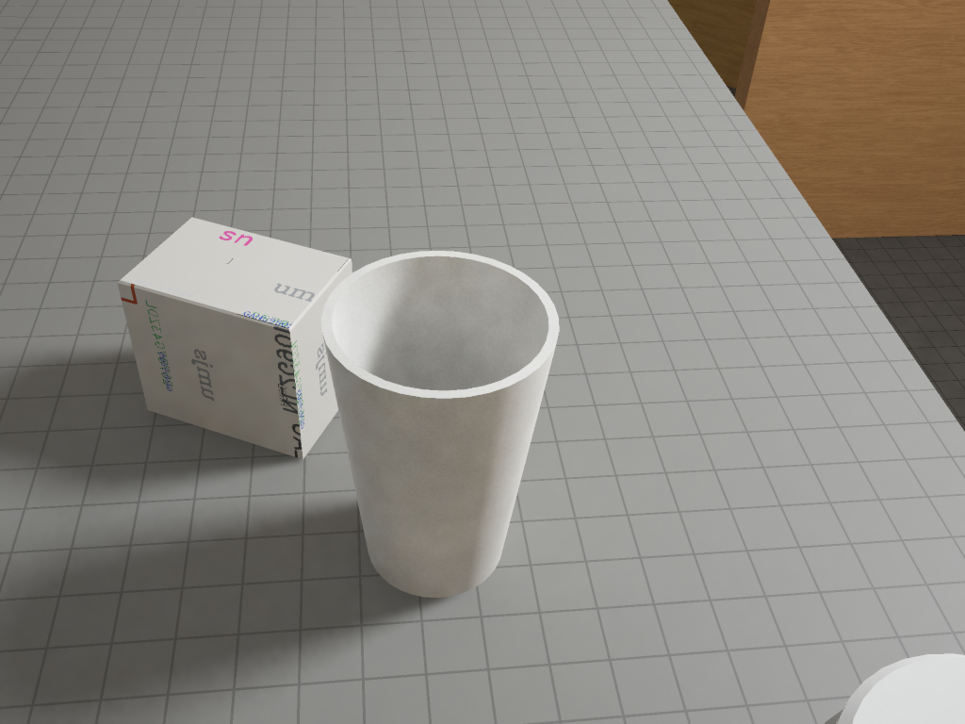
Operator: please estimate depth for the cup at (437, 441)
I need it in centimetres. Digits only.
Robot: 27.1
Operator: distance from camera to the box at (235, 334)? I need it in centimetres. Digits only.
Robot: 34.6
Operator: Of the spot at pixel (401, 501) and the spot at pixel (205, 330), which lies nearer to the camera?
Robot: spot at pixel (401, 501)
